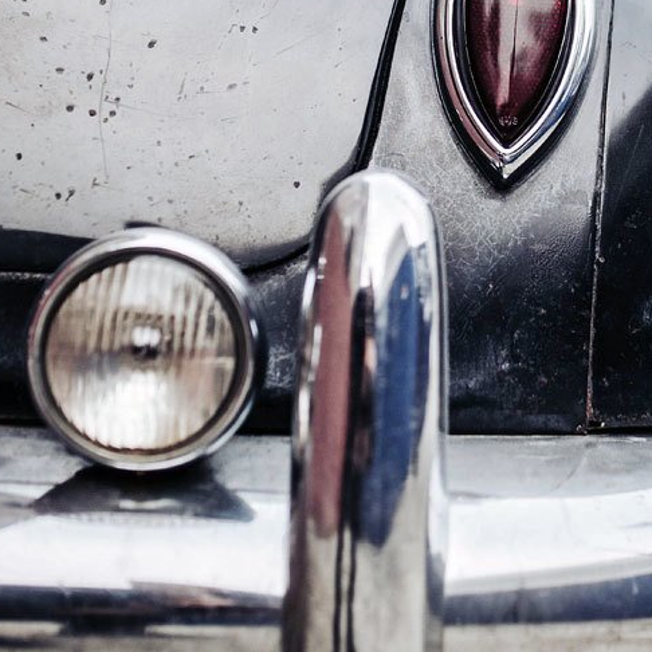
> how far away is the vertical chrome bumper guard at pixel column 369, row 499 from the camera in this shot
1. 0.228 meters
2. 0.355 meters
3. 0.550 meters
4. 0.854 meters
4
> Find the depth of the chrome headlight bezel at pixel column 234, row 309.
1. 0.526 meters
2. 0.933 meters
2
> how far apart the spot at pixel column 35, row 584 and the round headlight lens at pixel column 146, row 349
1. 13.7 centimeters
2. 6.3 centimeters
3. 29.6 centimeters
1
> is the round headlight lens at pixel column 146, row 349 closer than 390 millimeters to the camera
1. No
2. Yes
1
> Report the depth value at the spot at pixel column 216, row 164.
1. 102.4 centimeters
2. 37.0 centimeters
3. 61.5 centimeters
1
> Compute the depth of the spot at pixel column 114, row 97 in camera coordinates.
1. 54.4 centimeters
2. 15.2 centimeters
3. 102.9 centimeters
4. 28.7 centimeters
3
